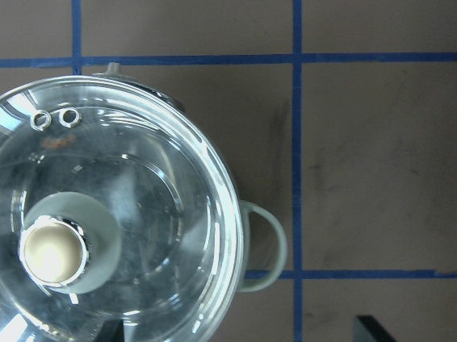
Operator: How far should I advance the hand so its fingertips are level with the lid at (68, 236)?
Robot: around 3.1 in
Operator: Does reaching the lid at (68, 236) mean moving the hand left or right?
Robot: left
